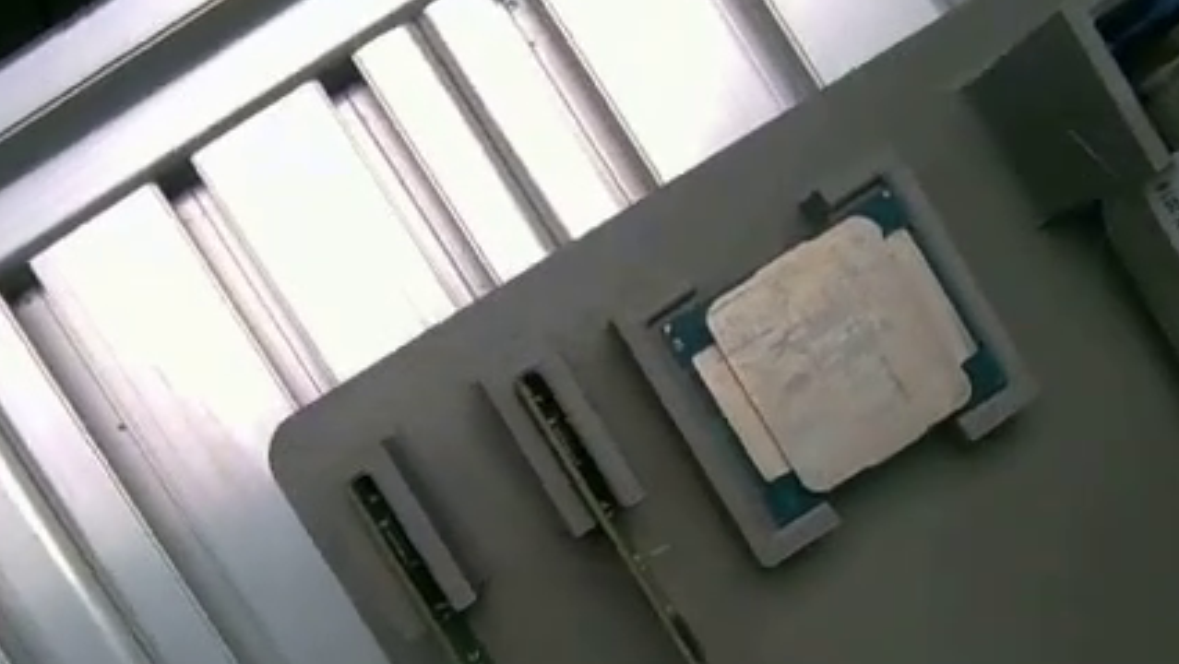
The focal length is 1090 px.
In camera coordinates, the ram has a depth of 21 centimeters.
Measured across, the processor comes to 5 centimeters.
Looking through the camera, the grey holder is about 22 centimeters away.
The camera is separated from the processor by 21 centimeters.
